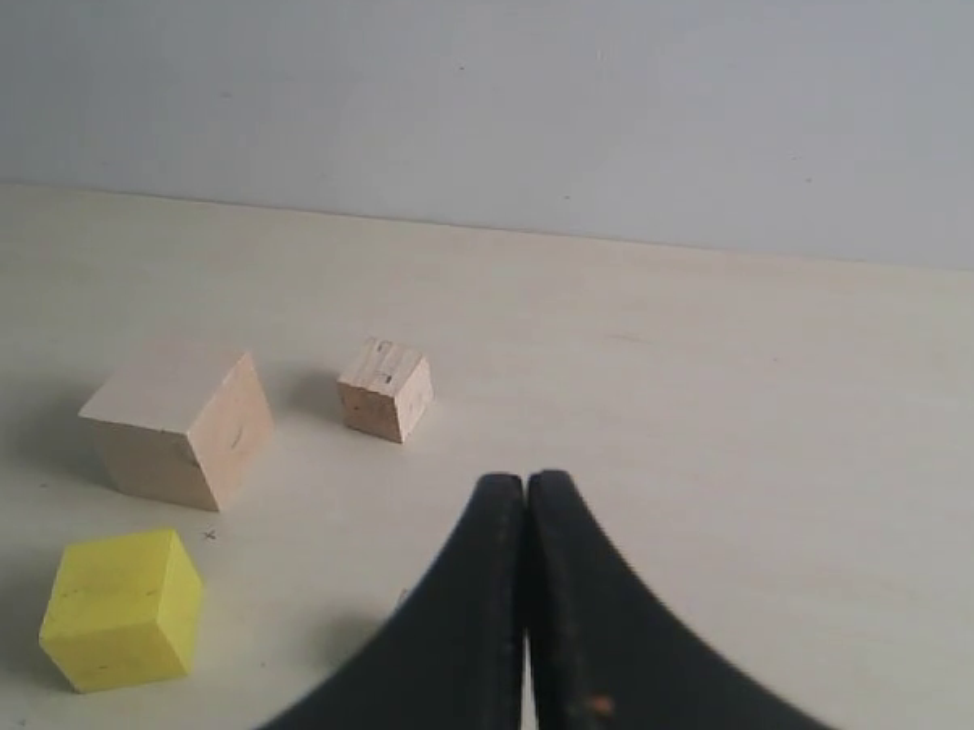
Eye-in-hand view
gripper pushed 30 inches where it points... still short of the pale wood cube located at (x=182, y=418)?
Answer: no
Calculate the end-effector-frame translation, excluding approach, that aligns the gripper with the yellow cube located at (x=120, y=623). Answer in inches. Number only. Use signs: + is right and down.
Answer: (-8.0, +8.8)
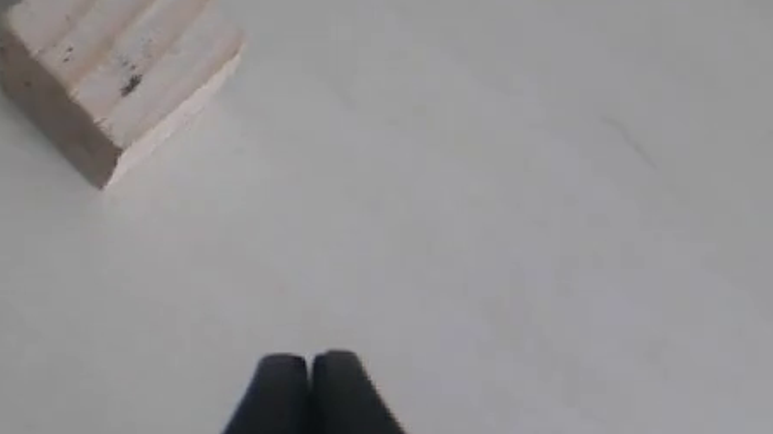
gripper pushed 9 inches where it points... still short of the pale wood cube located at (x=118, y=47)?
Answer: no
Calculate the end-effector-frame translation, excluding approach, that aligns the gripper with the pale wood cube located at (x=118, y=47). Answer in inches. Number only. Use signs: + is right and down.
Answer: (-1.9, -1.0)
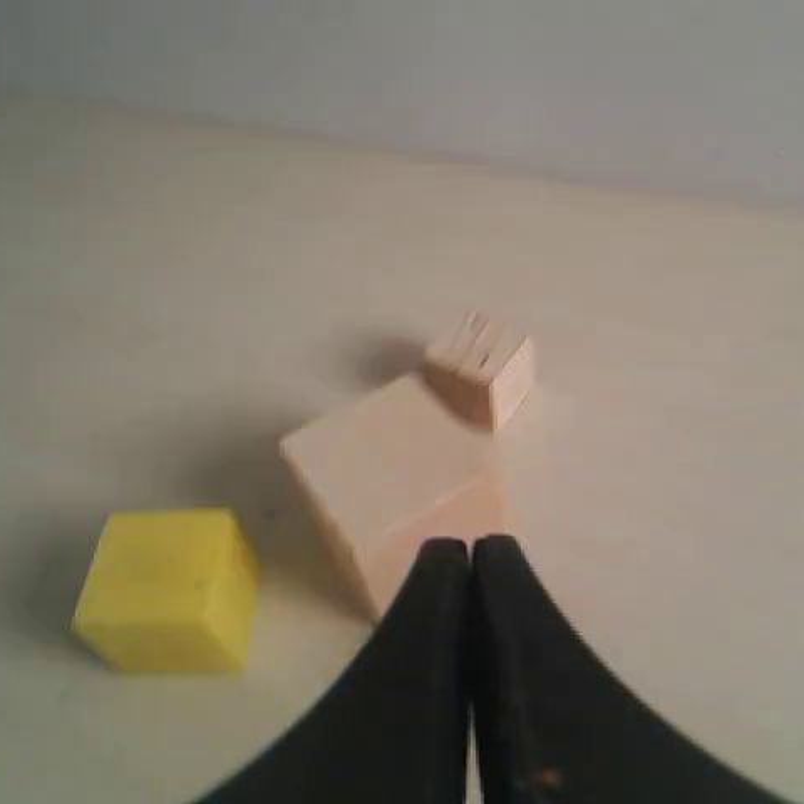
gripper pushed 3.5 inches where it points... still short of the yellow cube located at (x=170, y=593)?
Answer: yes
